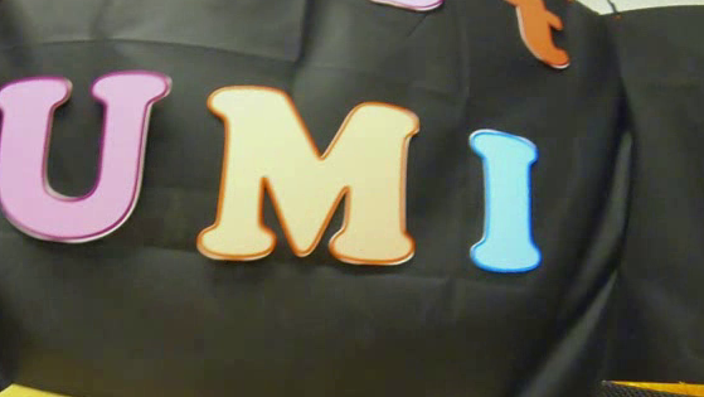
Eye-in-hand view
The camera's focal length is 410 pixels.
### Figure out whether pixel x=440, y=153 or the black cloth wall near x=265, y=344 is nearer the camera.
the black cloth wall near x=265, y=344

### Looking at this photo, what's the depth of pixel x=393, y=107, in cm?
67.0 cm

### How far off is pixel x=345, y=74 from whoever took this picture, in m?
0.662 m

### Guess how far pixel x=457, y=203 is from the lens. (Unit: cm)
67.8 cm

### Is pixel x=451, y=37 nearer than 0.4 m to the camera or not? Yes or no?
no

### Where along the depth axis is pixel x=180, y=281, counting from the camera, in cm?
55.3 cm

